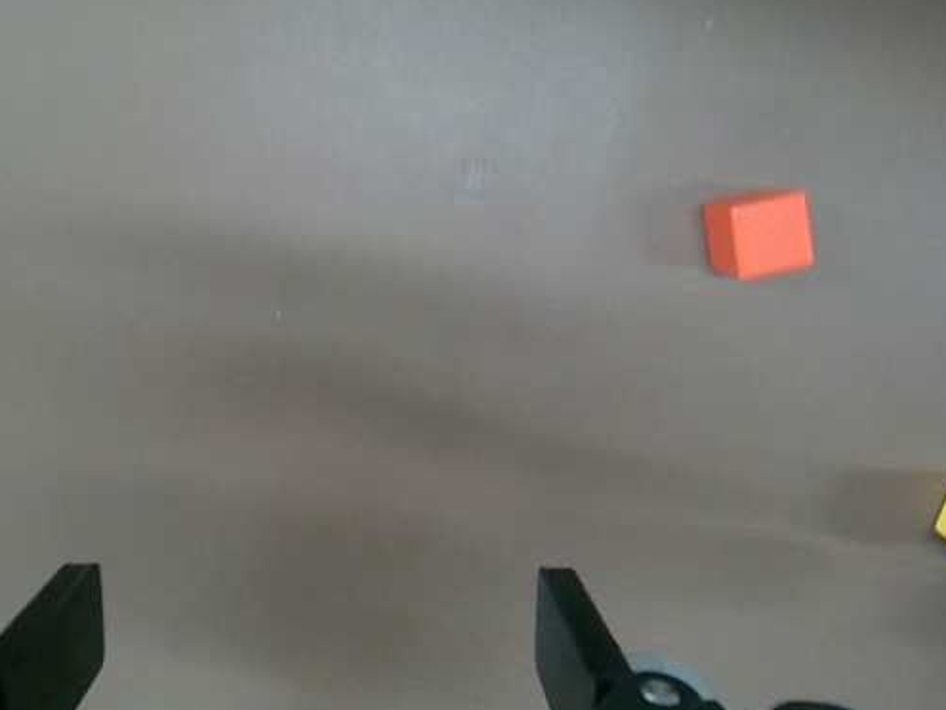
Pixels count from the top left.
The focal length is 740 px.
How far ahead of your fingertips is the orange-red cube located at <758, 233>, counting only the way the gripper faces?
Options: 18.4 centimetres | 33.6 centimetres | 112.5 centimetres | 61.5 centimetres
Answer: 33.6 centimetres
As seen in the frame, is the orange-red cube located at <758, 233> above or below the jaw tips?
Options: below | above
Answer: above
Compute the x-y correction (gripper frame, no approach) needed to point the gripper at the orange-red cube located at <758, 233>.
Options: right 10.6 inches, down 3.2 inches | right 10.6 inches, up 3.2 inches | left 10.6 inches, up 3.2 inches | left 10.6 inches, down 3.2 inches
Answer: right 10.6 inches, up 3.2 inches
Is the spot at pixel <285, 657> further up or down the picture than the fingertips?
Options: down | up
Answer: down
